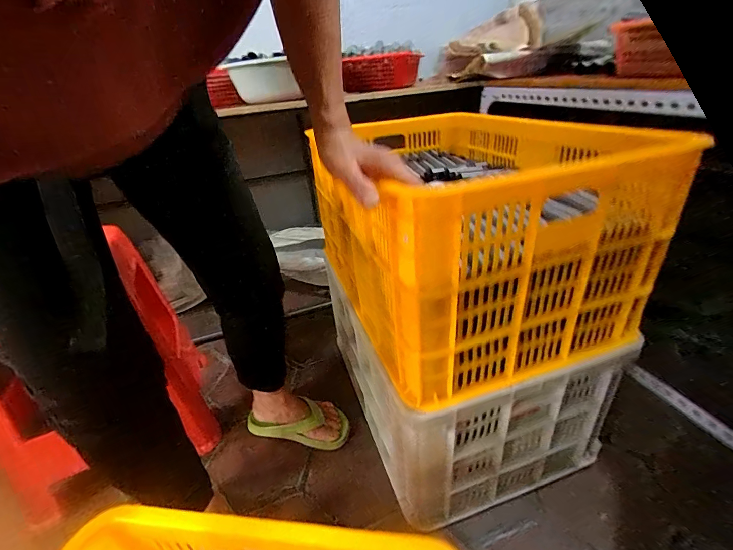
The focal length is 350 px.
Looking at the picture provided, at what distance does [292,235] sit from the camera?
131.0 centimetres

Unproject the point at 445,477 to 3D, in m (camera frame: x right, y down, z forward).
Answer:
(0.120, 0.308, 0.541)

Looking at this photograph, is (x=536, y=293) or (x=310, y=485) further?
(x=310, y=485)

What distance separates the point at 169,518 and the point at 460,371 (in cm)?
38.1

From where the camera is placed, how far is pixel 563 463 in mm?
619

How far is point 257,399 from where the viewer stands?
83.0cm

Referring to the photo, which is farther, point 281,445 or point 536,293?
point 281,445

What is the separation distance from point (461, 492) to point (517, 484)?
0.348 ft

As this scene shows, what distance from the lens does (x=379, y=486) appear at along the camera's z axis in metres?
0.71

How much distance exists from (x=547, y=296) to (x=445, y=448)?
0.850 ft

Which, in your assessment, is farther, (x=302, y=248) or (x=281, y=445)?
(x=302, y=248)

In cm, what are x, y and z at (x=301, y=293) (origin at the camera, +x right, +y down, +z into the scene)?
(-26.0, 7.4, 142.7)

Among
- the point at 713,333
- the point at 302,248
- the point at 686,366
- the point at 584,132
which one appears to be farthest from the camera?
the point at 302,248

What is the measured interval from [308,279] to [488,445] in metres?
0.96

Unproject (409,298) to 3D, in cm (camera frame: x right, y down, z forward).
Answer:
(5.0, 2.8, 41.4)

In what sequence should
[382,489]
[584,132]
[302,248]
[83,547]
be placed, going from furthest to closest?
[302,248] > [382,489] > [584,132] > [83,547]

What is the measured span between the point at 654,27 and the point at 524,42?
552 millimetres

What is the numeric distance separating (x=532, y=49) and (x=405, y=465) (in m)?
1.18

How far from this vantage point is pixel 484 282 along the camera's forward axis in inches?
16.41

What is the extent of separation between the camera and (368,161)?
37.7cm

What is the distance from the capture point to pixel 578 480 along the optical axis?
680 millimetres

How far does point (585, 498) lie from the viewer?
65.6cm

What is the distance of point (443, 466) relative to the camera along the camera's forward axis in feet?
1.73
